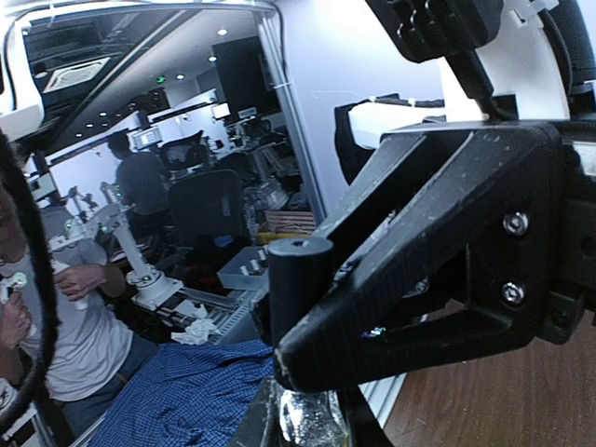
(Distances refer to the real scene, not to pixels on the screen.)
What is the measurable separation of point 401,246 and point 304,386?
0.120ft

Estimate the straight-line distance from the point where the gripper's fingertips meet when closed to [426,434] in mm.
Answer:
453

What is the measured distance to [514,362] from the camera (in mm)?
442

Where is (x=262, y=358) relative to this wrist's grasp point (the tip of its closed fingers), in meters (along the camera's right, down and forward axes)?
(-0.085, 0.230, 0.518)

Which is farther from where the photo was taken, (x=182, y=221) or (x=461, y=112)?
(x=182, y=221)

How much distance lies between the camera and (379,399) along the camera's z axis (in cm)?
48.4

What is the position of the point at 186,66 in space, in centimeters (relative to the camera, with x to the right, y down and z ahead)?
(-178.3, -238.9, 426.7)

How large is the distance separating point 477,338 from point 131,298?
1.125m

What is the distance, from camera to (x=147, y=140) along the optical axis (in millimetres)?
3196

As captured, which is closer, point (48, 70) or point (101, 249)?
point (101, 249)

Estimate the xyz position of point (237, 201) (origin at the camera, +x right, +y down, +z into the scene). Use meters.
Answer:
(-0.294, -0.090, 1.429)

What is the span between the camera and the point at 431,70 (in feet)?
1.748

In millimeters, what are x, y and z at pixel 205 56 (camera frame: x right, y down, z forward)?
(-1491, -2538, 4264)

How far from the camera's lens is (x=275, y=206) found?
1.067 metres

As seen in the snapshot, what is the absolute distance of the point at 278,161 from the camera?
1.371 m

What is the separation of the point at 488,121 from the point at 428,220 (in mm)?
55

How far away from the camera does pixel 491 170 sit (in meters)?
0.060

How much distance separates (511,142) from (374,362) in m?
0.061

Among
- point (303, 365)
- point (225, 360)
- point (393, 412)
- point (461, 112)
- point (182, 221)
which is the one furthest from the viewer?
point (182, 221)

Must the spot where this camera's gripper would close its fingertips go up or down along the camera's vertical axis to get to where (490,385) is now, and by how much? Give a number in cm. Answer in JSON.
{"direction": "down", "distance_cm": 22.6}

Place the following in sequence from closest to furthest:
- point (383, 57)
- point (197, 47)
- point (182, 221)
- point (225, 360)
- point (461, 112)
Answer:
point (461, 112) → point (383, 57) → point (225, 360) → point (182, 221) → point (197, 47)

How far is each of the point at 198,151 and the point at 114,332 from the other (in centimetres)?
91.5

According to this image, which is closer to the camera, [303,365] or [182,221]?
[303,365]

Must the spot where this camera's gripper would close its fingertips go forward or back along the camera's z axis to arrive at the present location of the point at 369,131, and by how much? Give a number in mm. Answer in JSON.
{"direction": "forward", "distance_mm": 260}

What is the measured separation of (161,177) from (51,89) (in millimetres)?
3135

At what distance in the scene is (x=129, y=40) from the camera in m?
3.488

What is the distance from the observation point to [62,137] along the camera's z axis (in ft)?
13.138
